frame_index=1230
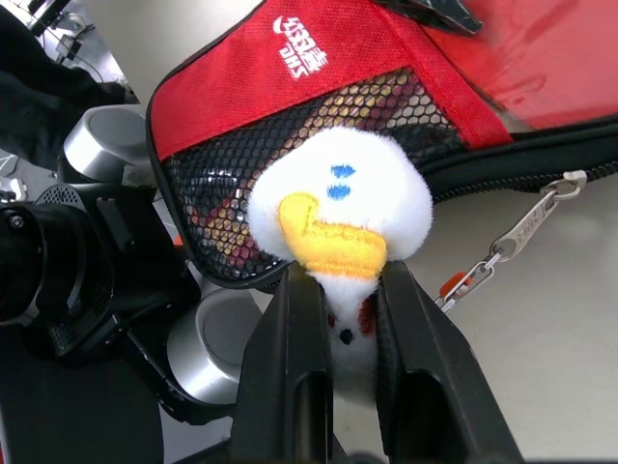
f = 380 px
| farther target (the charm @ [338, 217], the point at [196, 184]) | the point at [196, 184] |
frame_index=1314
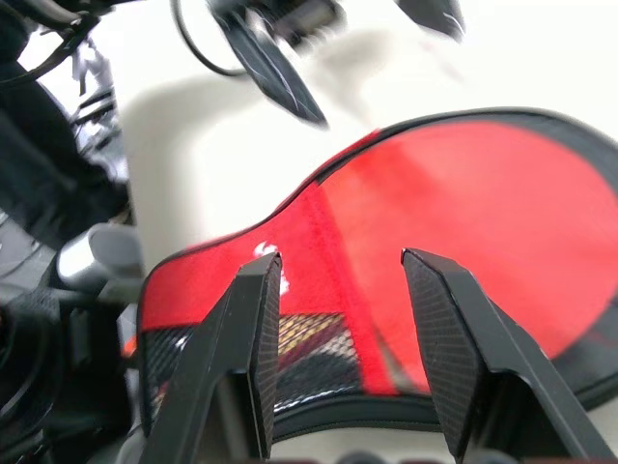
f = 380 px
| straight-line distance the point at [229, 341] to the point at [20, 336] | 0.32 meters |
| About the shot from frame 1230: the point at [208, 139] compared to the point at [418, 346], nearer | the point at [418, 346] |
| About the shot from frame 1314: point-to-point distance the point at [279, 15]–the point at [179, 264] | 0.16 meters |
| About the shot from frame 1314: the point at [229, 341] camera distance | 0.07 meters |
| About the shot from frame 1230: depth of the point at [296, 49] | 0.16 meters |
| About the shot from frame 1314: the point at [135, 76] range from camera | 0.37 meters |
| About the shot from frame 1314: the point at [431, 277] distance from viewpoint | 0.08 meters |
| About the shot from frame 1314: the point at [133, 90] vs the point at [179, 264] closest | the point at [179, 264] |
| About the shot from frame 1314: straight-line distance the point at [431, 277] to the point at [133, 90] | 0.37 meters |
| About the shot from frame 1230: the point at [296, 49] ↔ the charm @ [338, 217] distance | 0.11 meters |
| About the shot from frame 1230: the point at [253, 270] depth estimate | 0.15 meters |
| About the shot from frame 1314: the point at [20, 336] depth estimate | 0.30 meters |
